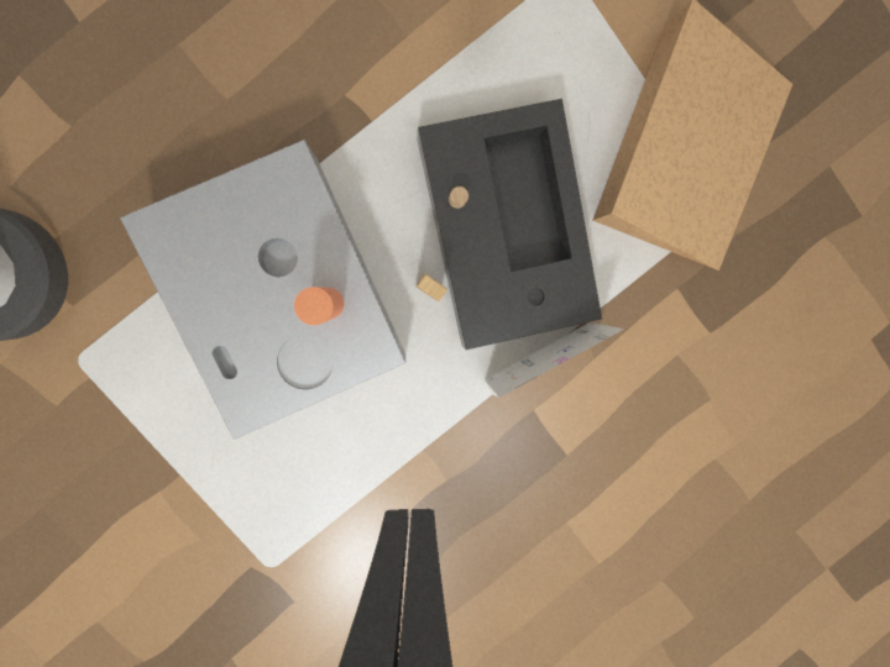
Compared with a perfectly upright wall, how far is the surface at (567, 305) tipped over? around 90 degrees
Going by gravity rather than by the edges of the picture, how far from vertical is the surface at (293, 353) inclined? around 90 degrees
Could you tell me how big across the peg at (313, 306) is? around 21 mm
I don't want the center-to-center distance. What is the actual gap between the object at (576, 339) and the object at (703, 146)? around 71 mm
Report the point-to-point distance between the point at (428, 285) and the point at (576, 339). around 117 mm
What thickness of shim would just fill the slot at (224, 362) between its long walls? around 10 mm
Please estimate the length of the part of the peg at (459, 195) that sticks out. around 12 mm
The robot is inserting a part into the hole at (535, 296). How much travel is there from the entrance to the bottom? around 4 mm
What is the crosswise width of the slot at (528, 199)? around 44 mm
